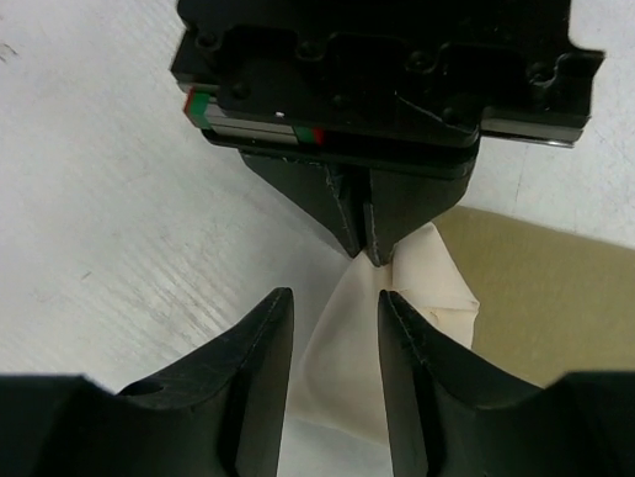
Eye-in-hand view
Report the point-to-point distance between the surface at (351, 338) and the surface at (76, 195). Measure in centimetres. 11.2 cm
Depth estimate for the surface at (97, 180), please. Measure in centimetres. 17.8 cm
What's nearer the camera in this picture, the surface at (351, 338) or the surface at (385, 301)? The surface at (385, 301)
The surface at (423, 136) or the surface at (76, 195): which one is farther away from the camera? The surface at (76, 195)
Would you say the surface at (368, 121) lies more than 4 cm from where the camera is? (Y/N) Y
From this vantage point, how far off is the surface at (423, 393)? Measure in centimetres. 7.3 cm
Distance, the surface at (368, 121) to the surface at (97, 180)? Measure in centimetres. 12.7 cm
